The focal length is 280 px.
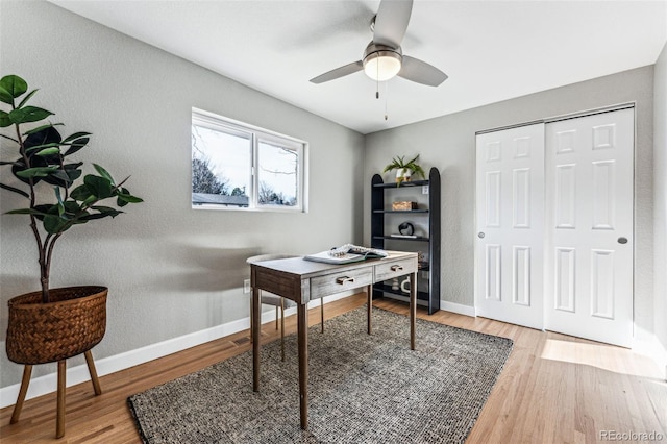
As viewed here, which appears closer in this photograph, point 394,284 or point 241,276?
point 241,276

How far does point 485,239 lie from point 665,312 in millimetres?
1411

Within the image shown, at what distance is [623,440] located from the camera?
1405 mm

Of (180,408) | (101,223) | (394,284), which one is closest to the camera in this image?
(180,408)

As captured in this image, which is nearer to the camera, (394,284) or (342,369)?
(342,369)

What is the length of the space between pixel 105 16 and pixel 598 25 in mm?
3251

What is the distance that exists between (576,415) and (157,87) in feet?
11.6

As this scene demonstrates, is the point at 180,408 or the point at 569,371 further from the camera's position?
the point at 569,371

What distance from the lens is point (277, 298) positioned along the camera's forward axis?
225 cm

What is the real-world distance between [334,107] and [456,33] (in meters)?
1.57

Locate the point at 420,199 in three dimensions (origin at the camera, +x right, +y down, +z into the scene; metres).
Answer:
(1.14, -0.29, 3.70)

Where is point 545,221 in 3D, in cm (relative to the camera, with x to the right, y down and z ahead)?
(211, -1, 280)

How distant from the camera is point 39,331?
1.42 meters

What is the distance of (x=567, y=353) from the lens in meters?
2.34

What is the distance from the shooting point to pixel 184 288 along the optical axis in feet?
7.68

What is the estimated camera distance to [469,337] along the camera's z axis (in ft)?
8.57

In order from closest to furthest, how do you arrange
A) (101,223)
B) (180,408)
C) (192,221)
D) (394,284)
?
(180,408)
(101,223)
(192,221)
(394,284)

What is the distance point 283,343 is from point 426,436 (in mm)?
1208

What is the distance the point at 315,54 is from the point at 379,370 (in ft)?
8.06

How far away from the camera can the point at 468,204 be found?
3.29m

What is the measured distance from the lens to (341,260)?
1.72 meters

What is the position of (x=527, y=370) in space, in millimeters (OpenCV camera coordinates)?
(1427, 1090, 2064)

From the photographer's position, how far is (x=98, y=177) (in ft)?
4.76
